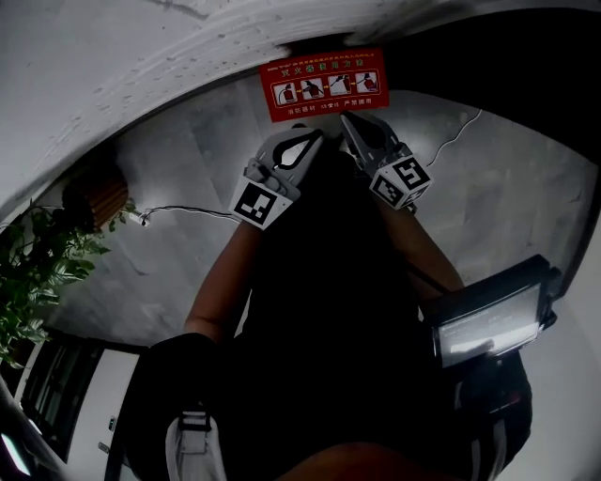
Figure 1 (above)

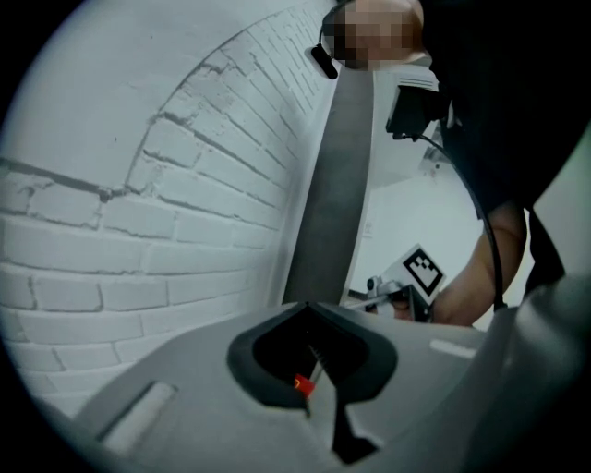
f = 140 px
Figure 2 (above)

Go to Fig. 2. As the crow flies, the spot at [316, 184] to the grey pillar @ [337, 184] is 7.9 cm.
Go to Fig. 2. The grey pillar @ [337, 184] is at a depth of 45.7 cm.
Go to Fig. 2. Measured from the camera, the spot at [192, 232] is 21.9 cm away.
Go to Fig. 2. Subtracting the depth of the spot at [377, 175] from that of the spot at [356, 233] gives -243.3 cm.
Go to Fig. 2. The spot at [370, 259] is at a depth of 286.1 cm.
